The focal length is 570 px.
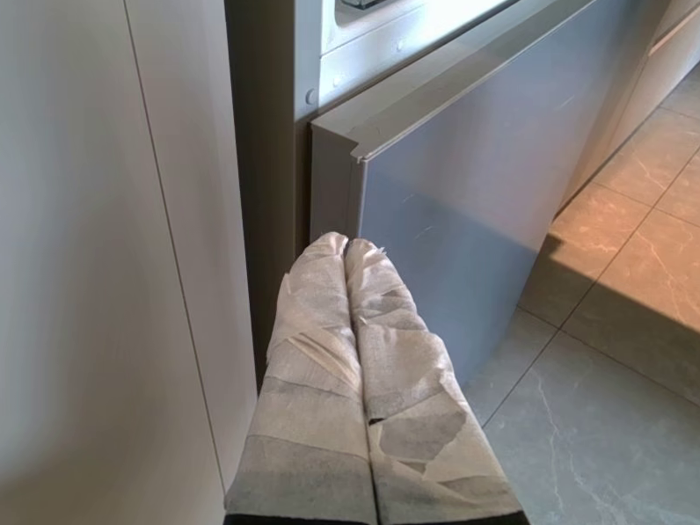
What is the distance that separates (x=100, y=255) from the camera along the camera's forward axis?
343 mm

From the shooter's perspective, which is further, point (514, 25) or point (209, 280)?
point (514, 25)

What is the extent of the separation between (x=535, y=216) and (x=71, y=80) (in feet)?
2.52

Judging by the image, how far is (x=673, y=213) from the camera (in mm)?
1728

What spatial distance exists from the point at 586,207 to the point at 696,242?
0.29 metres

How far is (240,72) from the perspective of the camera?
403 millimetres

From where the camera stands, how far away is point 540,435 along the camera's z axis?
3.900 feet

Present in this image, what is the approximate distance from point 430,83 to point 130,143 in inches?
9.82

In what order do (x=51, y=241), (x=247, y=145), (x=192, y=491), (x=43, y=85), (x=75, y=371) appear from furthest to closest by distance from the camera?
(x=192, y=491) > (x=247, y=145) > (x=75, y=371) > (x=51, y=241) > (x=43, y=85)

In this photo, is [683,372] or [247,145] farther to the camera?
[683,372]

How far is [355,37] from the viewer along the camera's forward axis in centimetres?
43.3

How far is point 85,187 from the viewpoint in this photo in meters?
0.31

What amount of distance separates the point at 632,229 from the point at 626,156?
351 mm

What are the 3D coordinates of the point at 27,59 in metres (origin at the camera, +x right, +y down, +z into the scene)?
(-0.147, -0.092, 0.250)

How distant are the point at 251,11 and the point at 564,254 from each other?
135.6cm

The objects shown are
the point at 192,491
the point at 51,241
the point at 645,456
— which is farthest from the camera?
the point at 645,456

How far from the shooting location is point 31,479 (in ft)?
1.27

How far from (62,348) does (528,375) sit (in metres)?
1.11

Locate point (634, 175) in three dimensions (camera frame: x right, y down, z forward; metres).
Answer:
(0.846, -0.260, 1.841)

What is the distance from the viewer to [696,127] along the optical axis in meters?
2.05

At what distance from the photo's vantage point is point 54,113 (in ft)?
0.90

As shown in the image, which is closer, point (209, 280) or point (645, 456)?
point (209, 280)

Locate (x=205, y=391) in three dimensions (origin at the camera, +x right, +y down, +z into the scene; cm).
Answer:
(-14.0, 12.3, 53.4)
